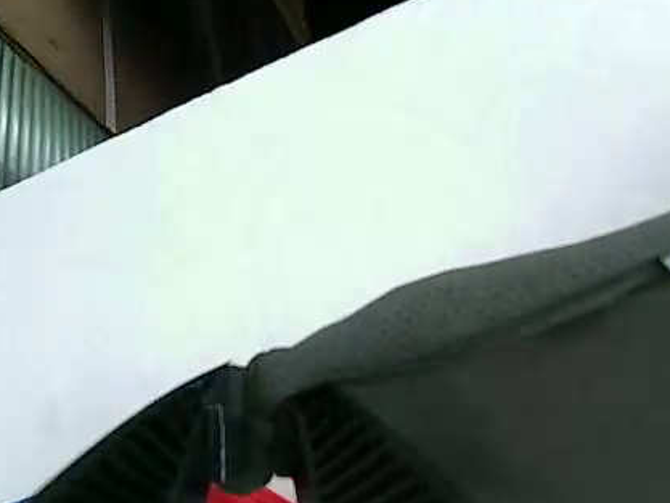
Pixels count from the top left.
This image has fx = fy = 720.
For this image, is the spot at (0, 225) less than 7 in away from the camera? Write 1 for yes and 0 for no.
0

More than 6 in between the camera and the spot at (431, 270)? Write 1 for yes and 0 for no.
1

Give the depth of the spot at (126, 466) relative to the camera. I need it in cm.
Roughly 9.9 cm.

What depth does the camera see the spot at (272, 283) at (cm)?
Depth: 33.4 cm.

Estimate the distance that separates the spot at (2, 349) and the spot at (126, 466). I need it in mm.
Looks like 312 mm.

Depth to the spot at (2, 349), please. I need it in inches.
Close to 14.7 in.

